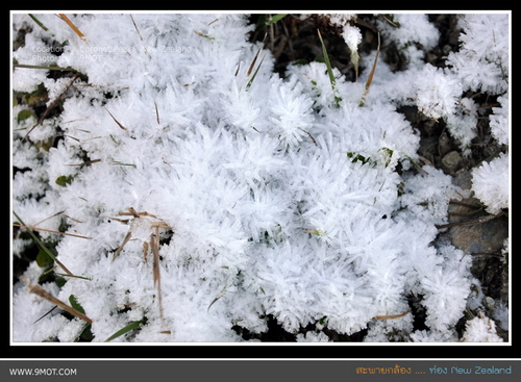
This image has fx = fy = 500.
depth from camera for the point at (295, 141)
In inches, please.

12.1 in.

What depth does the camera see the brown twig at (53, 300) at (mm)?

I'd estimate 296 mm.

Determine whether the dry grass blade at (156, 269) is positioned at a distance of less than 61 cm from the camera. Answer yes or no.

yes

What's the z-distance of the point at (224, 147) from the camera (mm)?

That's 301 mm.

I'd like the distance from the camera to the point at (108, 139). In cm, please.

It's 32.2 cm away.

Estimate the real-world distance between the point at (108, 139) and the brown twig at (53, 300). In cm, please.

Close to 10.3 cm.

